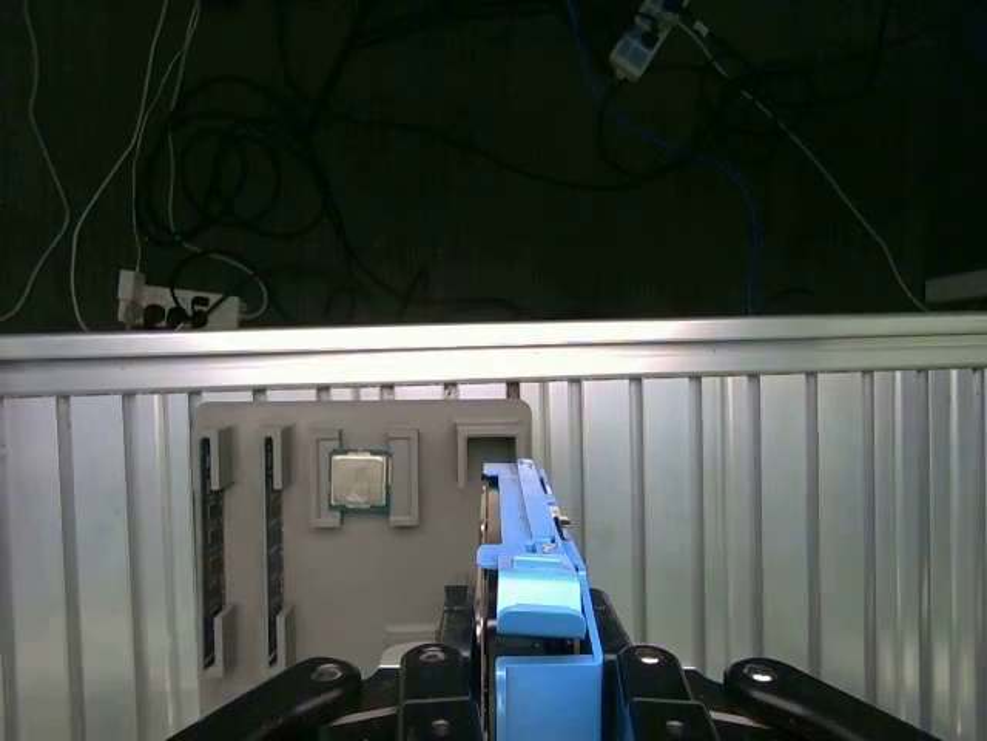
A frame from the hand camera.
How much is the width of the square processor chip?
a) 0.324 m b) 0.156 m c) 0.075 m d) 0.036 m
d
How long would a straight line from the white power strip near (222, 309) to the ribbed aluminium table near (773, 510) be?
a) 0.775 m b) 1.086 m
b
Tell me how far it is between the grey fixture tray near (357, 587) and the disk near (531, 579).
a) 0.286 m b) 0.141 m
a
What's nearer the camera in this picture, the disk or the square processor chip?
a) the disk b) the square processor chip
a
